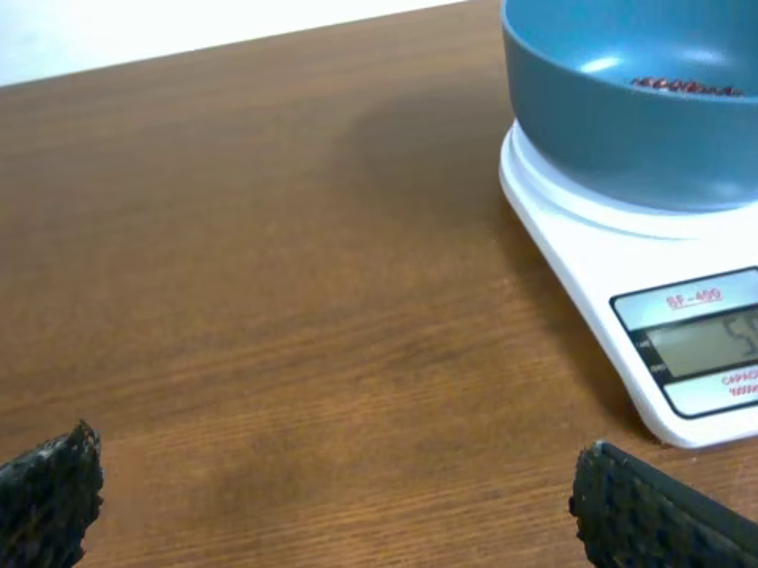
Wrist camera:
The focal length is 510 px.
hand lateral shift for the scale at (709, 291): 0.15 m to the right.
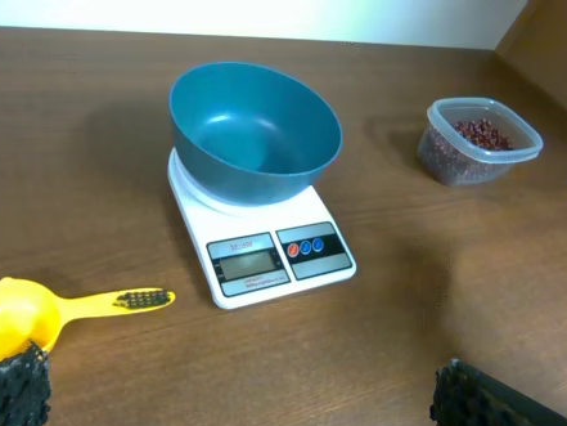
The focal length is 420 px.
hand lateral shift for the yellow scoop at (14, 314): 0.18 m to the left.
